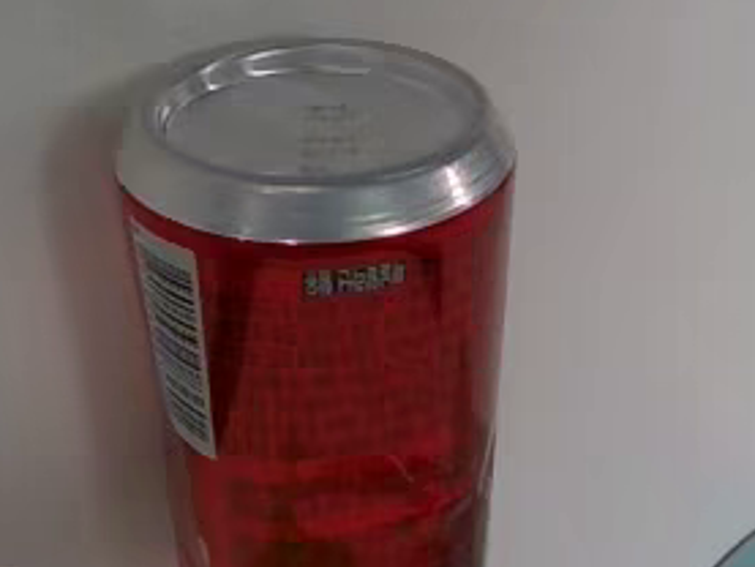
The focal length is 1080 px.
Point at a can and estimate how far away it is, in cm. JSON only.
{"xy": [317, 388], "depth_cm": 13.2}
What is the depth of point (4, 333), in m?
0.153
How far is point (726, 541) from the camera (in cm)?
38.0
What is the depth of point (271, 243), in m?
0.120
